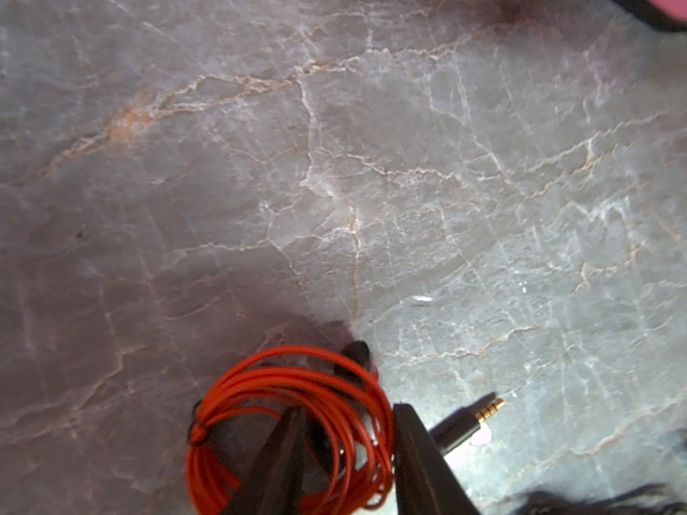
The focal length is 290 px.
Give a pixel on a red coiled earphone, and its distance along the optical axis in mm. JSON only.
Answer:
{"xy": [287, 383], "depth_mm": 87}

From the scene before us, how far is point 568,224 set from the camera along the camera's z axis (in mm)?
132

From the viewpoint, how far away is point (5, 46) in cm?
9.6

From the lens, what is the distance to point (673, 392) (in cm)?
13.5

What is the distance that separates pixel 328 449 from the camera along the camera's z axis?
0.097 meters

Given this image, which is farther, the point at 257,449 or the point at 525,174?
the point at 525,174

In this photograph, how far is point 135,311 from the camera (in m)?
0.097

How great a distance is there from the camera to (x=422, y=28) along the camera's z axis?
0.414 feet

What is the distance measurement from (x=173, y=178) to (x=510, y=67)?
15.2 cm

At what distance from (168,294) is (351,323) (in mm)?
64

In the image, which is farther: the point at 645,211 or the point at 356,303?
the point at 645,211

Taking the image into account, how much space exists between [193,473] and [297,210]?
0.276 feet

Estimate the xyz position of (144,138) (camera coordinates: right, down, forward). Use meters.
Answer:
(-0.069, -0.039, 0.101)

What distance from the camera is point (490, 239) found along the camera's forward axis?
0.124 m

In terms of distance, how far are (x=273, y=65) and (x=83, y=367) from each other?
117 millimetres

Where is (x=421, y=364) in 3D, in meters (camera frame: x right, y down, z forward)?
(0.031, 0.039, 0.113)

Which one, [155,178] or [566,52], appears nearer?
[155,178]

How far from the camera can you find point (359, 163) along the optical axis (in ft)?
0.379
